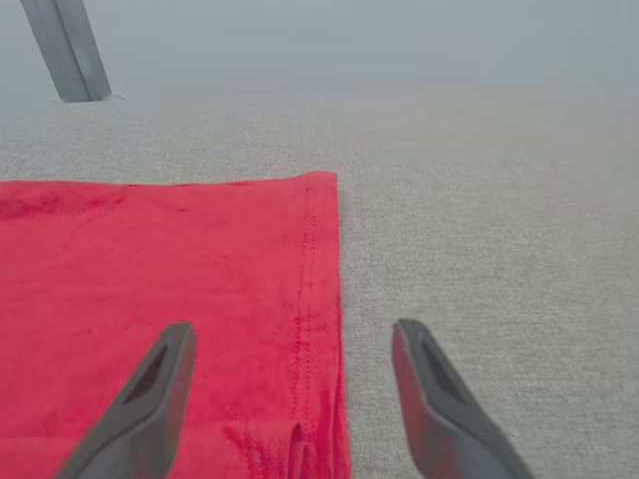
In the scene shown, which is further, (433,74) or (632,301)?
(433,74)

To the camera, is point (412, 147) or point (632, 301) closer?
point (632, 301)

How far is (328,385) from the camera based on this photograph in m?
0.181

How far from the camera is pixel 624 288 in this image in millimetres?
231

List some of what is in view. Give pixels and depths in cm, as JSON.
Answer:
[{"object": "hem", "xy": [308, 293], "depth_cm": 21.7}]

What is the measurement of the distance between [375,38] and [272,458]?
22.61 inches

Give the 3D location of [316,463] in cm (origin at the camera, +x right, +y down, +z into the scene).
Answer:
(-0.1, 7.4, 15.7)

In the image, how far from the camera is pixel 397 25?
61.7cm

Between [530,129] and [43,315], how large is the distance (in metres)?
0.316

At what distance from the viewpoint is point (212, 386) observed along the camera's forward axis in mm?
180

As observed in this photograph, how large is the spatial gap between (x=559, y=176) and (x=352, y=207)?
0.417 feet

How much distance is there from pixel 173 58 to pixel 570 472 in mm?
633

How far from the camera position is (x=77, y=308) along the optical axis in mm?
209

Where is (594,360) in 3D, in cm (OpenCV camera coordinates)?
(11.0, 4.9, 20.0)

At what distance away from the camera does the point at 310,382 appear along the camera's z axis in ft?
0.595

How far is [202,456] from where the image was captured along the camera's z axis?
152 mm

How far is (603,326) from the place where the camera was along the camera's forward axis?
213 millimetres

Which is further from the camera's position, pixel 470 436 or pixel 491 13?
pixel 491 13
